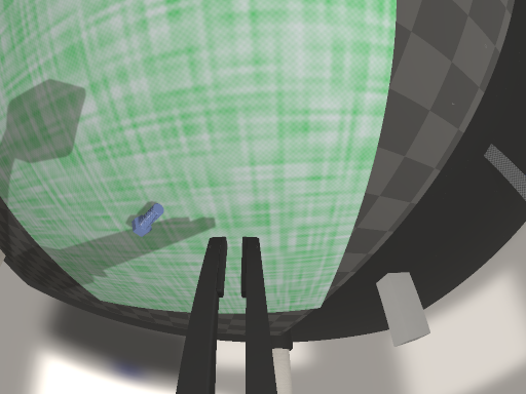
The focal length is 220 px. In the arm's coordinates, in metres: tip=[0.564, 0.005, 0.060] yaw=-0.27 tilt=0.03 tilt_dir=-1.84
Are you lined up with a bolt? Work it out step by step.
Bolt: pixel (147, 220)
Going straight down, the gripper lands at: (237, 207)
Offset right in the picture ≈ -0.057 m
Offset up in the picture ≈ -0.001 m
Picture right, in the arm's axes = (cos(yaw), sin(yaw)) = (cos(-0.27), sin(-0.27)) = (0.964, -0.267)
Picture up, in the arm's axes = (-sin(yaw), cos(yaw)) = (0.267, 0.964)
Move = offset right * picture right + offset up * picture up = -0.057 * (0.964, -0.267) + (-0.001) * (0.267, 0.964) = (-0.055, 0.014) m
New position = tip + move = (0.564, 0.005) + (-0.055, 0.014) = (0.509, 0.019) m
Length of the move = sqrt((-0.055)^2 + 0.014^2) = 0.057 m
Lined up (within 0.02 m)? 0.057 >= 0.02, so no
